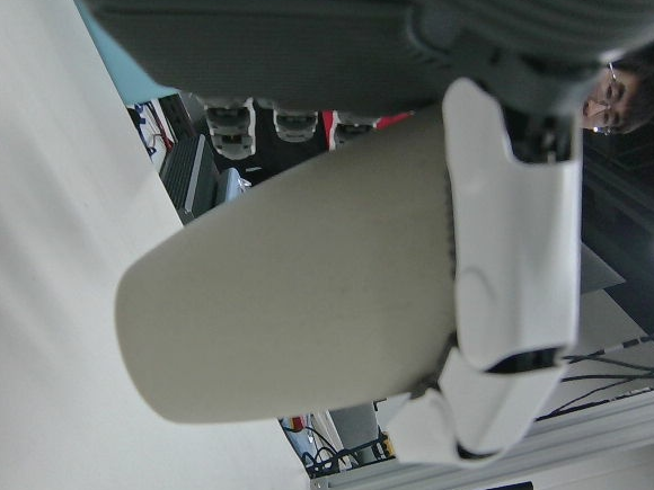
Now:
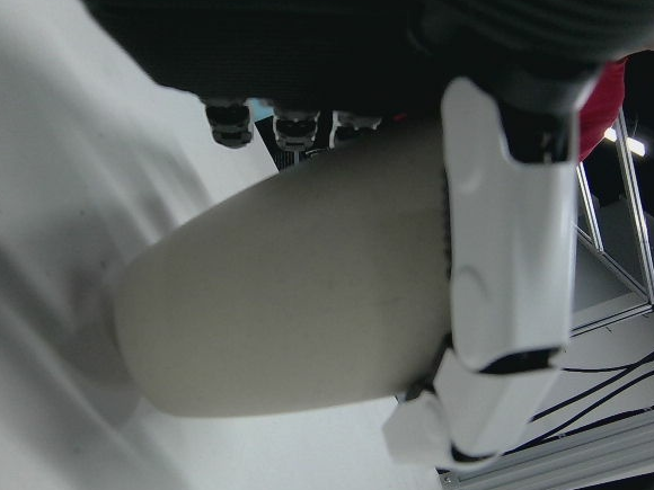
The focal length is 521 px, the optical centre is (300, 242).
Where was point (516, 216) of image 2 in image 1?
moved
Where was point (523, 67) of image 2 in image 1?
on the gripper
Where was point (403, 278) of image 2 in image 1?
moved
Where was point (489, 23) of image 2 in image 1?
on the gripper
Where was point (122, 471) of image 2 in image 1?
out of view
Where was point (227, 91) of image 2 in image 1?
on the gripper
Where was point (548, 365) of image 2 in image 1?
on the gripper
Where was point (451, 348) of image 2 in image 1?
on the gripper
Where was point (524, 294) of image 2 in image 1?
moved
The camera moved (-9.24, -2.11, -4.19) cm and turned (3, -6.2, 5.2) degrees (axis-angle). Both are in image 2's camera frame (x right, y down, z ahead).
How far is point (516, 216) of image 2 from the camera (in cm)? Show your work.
Match in image 1: it moved, so can't triangulate
Depth by eye: about 7.4 cm
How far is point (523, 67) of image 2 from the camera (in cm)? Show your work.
Match in image 1: it moves with the camera, so can't triangulate
Depth by eye: about 6.8 cm
